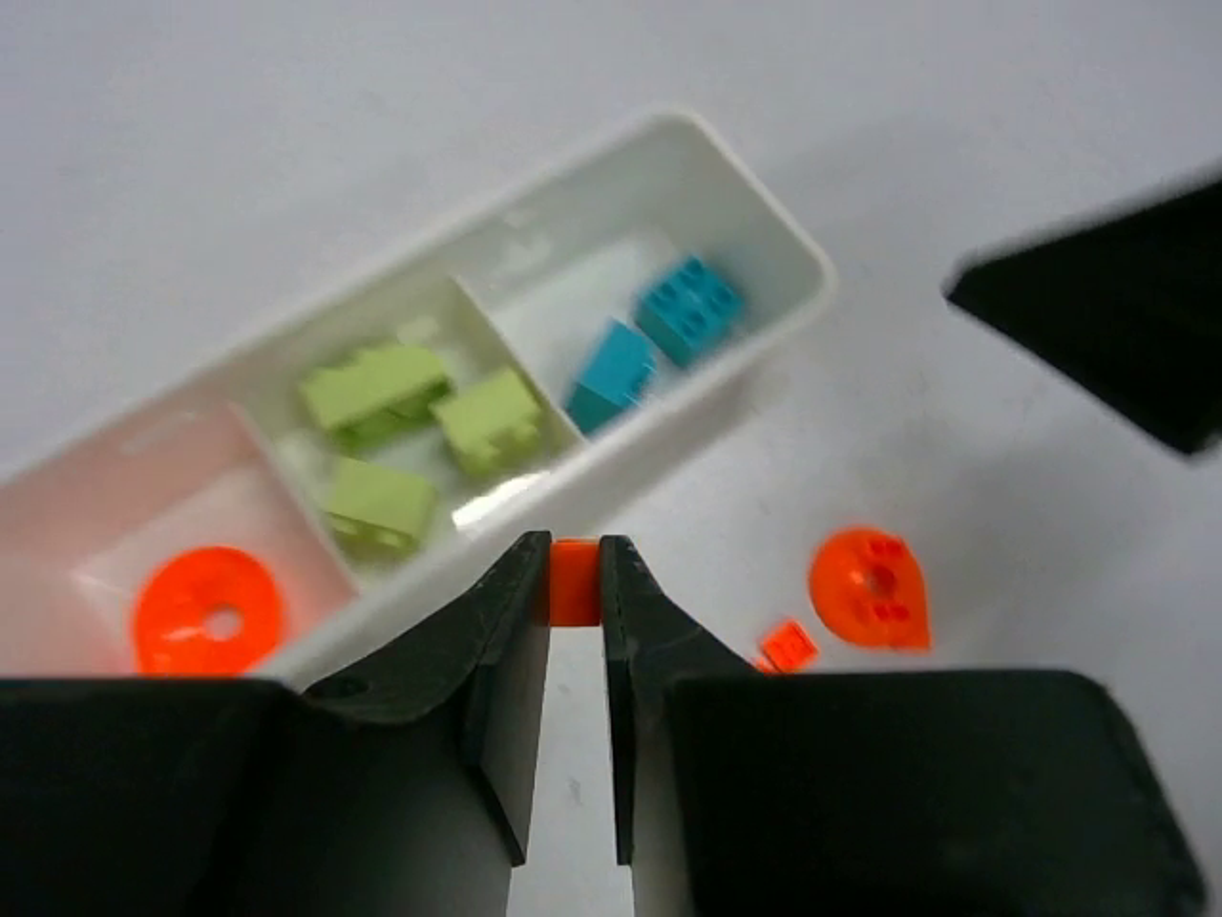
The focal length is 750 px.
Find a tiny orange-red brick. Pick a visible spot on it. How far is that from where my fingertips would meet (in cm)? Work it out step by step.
Where the fingertips would meet: at (585, 550), depth ≈ 14.9 cm
Tiny orange-red brick: at (575, 581), depth ≈ 13.8 cm
Forward = object depth - fingertip depth = 13.8 - 14.9 = -1.1 cm
Right of the fingertips ≈ -0.1 cm
Down from the fingertips ≈ 0.4 cm
Total distance = √(forward² + right² + down²) = √((-1.1)² + (-0.1)² + 0.4²) = 1.2 cm
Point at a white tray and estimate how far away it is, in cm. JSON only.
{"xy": [772, 226], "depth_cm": 27.5}
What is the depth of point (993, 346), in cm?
33.5
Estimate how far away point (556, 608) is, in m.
0.138
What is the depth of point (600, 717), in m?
0.267
